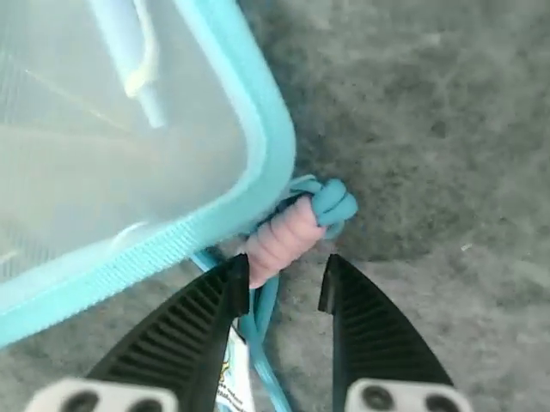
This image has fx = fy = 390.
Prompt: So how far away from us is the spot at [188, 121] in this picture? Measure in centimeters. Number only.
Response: 13.4

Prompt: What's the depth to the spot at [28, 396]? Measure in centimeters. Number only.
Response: 18.1

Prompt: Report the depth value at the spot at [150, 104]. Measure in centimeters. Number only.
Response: 13.4

